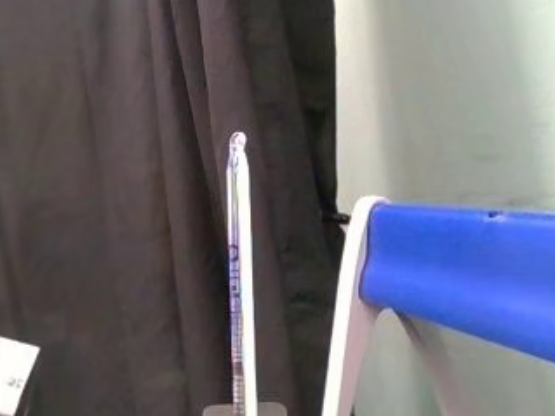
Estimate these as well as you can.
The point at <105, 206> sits 1.14 meters from the camera.
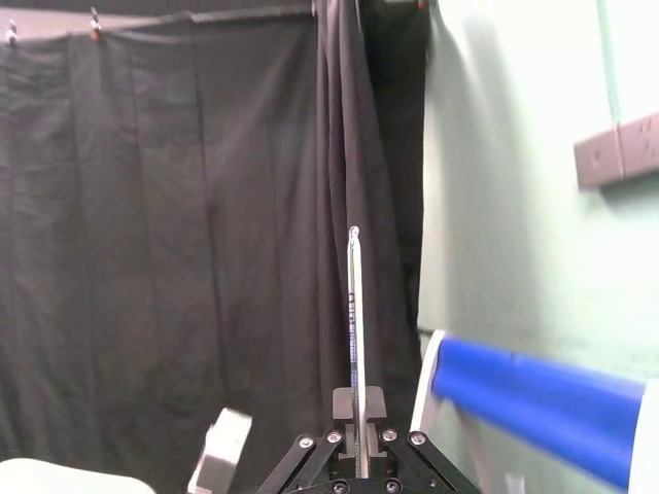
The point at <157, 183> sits 1.18 meters from the camera.
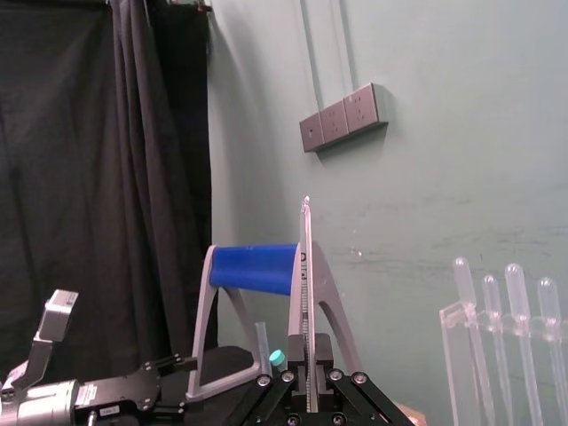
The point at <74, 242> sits 1.16 meters from the camera.
